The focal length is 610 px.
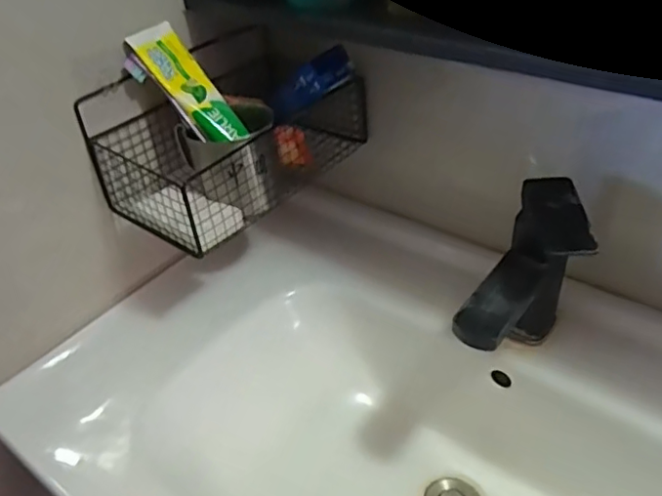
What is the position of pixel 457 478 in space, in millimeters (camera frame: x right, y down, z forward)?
(133, 243, 639)

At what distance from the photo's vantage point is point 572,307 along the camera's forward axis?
63.2 centimetres

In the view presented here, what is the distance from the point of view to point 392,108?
27.80 inches

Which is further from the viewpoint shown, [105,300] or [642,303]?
[105,300]

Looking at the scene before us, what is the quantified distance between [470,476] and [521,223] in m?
0.277

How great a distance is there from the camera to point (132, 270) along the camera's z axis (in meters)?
0.712

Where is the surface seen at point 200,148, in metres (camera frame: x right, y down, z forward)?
(-0.131, -0.100, 0.613)

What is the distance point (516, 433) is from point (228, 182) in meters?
0.375

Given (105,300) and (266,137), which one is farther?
(105,300)

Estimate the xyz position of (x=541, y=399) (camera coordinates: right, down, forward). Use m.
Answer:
(0.205, 0.148, 0.592)

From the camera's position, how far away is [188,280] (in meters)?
0.728

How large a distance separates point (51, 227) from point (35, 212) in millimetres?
23

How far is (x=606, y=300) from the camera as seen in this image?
2.091 feet

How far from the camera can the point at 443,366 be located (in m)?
0.651

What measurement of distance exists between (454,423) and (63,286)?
17.60 inches

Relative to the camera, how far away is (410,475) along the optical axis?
0.654 m

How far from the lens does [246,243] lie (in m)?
0.774

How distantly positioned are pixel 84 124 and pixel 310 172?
24.6 centimetres

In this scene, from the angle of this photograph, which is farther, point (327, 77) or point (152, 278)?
point (152, 278)

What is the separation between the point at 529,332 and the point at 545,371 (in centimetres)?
4.0

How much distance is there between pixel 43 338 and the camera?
0.668m
